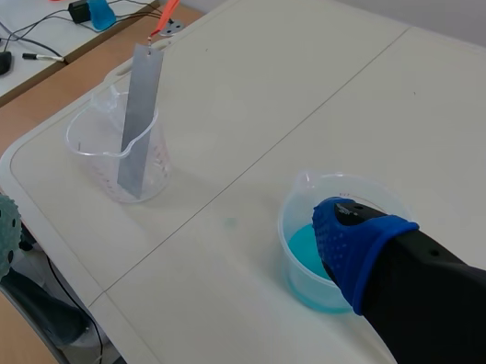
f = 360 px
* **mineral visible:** no
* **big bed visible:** no
* **physical length of the plate:** 5.6 inches
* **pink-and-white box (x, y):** not in frame
